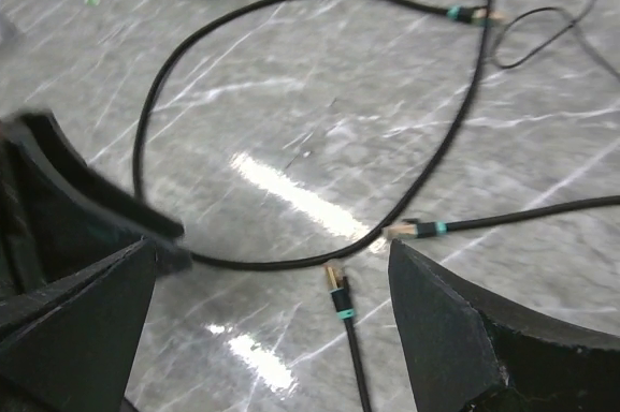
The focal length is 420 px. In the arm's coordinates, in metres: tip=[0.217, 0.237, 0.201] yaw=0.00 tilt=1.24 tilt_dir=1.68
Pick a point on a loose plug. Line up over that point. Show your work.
Loose plug: at (334, 278)
Spot straight below the gripper: (349, 305)
Gap right in the image: about -0.010 m
Gap up in the image: about 0.020 m
Image right, in the arm's axes = (cos(yaw), sin(yaw)) = (cos(0.00), sin(0.00)) = (1.000, 0.000)
Image up, in the arm's axes = (-sin(yaw), cos(yaw)) = (0.000, 1.000)
Move = gap right * image right + gap up * image up = -0.010 * (1.000, 0.000) + 0.020 * (0.000, 1.000) = (-0.010, 0.020) m
Target = tip + move = (0.217, 0.237) + (-0.010, 0.020) = (0.207, 0.257) m
Length of the move = sqrt((-0.010)^2 + 0.020^2) = 0.022 m
Lined up before moving (within 0.02 m)? 0.022 >= 0.02, so no
